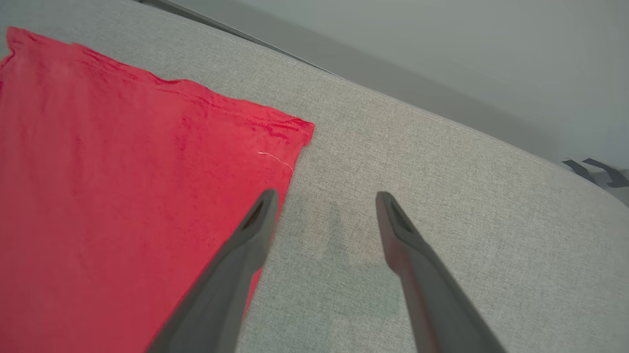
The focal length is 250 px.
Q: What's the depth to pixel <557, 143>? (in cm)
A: About 38.8 cm.
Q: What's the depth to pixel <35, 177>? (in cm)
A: About 21.5 cm.
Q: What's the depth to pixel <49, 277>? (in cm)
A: About 20.3 cm.
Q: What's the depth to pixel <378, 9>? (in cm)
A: About 32.1 cm.
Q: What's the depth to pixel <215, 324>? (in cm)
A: About 5.7 cm.
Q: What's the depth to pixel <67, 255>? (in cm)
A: About 20.7 cm.
